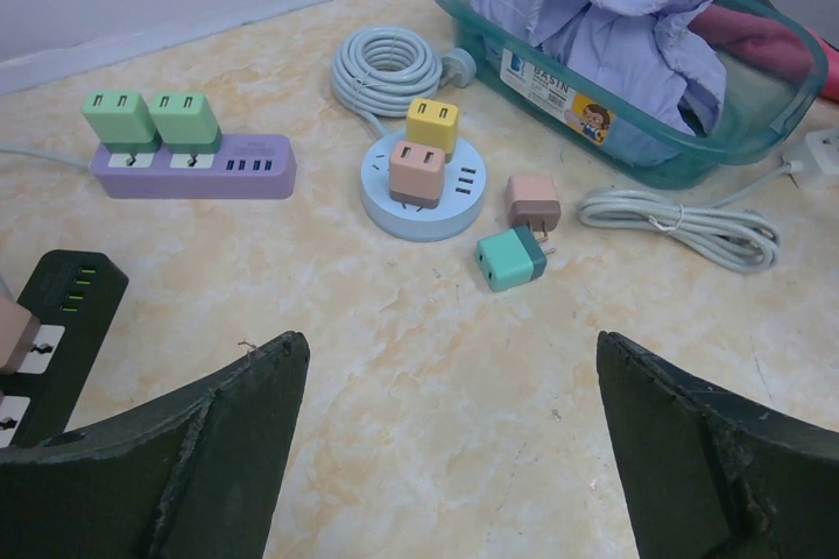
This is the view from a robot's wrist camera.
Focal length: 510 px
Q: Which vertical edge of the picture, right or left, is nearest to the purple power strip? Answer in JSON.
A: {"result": "left"}
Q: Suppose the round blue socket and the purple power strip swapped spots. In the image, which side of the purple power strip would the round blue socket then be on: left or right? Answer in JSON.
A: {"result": "left"}
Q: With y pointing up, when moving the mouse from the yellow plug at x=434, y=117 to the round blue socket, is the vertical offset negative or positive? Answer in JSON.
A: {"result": "negative"}
